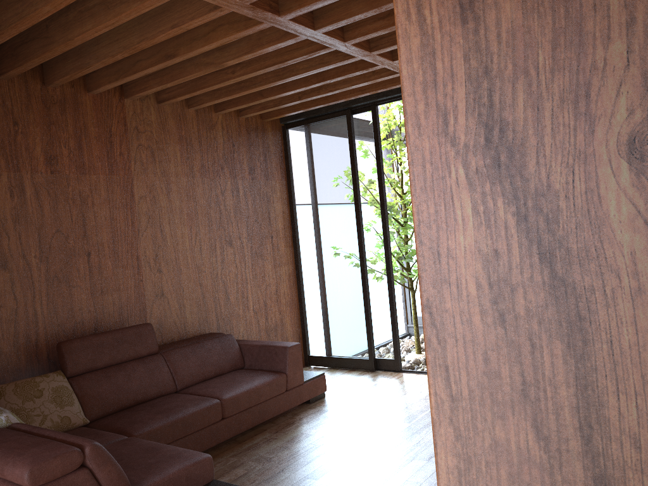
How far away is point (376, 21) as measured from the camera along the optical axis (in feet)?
9.93

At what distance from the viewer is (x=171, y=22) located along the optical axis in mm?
2734

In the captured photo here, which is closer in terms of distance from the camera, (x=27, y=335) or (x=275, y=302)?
(x=27, y=335)

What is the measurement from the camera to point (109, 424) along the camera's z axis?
3.05 meters

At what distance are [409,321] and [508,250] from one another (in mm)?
6816

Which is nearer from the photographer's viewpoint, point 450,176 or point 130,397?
point 450,176

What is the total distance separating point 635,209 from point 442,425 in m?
0.15

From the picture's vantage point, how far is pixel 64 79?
3337 millimetres

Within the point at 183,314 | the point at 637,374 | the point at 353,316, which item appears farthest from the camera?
the point at 353,316

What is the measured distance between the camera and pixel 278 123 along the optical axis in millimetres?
5208

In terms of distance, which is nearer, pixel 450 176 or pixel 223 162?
pixel 450 176

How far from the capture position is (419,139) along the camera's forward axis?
0.30 metres

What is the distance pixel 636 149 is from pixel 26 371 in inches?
143

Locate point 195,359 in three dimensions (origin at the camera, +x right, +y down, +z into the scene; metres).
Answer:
(-0.94, 0.77, 3.82)

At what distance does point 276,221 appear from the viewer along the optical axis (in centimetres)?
511

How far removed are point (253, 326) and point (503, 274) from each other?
182 inches

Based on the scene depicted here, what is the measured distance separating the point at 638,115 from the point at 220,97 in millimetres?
4147

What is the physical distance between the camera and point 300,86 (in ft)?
13.3

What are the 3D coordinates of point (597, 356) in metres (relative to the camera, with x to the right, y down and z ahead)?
(0.12, 0.05, 0.25)

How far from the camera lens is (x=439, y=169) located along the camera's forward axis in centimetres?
29

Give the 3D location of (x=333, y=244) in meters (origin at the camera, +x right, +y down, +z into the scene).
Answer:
(0.00, -0.01, 5.03)

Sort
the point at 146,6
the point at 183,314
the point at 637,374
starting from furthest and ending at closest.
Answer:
the point at 183,314 > the point at 146,6 > the point at 637,374

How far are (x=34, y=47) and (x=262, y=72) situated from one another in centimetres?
129
